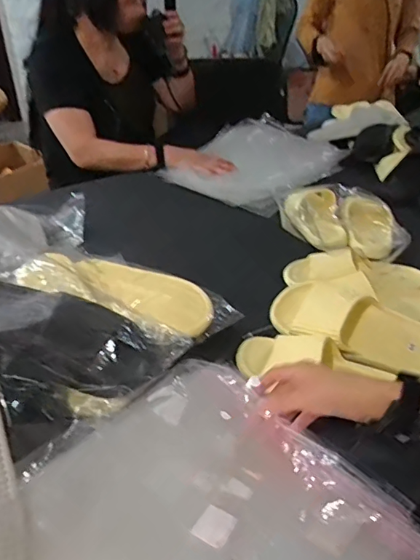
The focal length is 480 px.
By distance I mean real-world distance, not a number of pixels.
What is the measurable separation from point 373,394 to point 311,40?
5.649 feet

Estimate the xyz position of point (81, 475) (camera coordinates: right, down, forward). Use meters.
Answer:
(-0.127, 0.196, 0.484)

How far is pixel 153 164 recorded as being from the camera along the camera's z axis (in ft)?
4.22

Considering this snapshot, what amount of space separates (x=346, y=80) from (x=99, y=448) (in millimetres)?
1738

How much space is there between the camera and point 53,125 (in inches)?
50.99

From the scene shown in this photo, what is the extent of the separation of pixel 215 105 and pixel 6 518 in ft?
6.34

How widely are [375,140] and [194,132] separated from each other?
59.6 cm

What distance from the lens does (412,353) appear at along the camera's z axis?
64.7cm

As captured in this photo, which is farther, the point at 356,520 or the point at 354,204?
the point at 354,204

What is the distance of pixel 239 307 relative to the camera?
1058 mm

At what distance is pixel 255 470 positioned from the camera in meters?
0.50

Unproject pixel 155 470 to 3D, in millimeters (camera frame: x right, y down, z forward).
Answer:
(-56, 199, 497)

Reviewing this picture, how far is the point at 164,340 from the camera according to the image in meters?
0.62

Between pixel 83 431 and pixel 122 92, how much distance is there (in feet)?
3.87

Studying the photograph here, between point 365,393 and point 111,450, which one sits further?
point 111,450

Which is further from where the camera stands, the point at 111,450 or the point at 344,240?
the point at 344,240

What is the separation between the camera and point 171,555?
1.402 feet

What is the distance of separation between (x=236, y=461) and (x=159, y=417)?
0.328 feet

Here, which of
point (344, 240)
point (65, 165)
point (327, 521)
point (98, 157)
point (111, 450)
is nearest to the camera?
point (327, 521)

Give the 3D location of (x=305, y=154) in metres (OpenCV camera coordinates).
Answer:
(0.262, -0.342, 1.299)

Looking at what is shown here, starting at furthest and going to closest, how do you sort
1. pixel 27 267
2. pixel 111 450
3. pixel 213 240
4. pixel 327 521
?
1. pixel 213 240
2. pixel 27 267
3. pixel 111 450
4. pixel 327 521

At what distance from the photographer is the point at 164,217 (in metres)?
1.10

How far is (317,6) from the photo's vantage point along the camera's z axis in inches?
72.27
